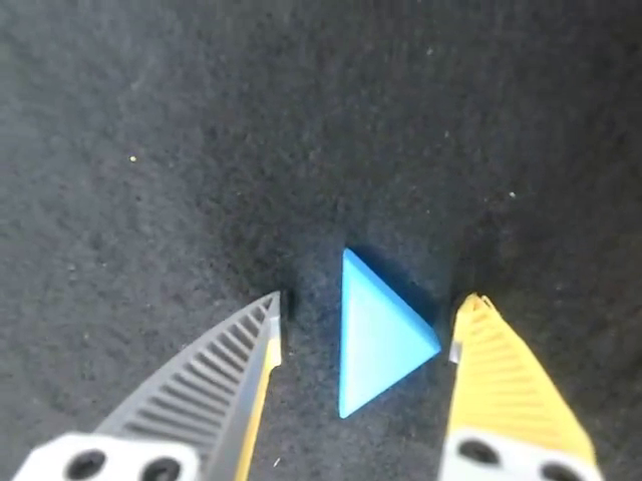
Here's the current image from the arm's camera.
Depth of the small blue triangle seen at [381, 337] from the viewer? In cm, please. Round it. 11
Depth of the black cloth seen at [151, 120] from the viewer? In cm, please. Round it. 9
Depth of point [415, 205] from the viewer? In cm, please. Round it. 10
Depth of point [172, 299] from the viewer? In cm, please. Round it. 11
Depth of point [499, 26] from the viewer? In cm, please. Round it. 8
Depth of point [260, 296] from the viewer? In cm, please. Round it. 11
